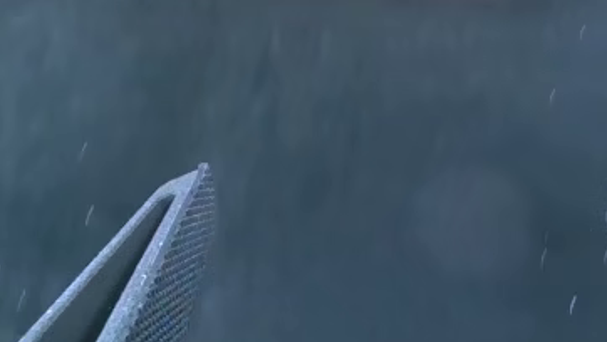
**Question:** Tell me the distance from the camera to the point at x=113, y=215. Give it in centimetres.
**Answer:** about 37.8 cm

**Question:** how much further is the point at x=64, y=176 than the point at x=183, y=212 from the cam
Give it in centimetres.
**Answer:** about 28.0 cm

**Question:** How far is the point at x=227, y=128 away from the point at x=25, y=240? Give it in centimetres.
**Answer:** about 14.9 cm

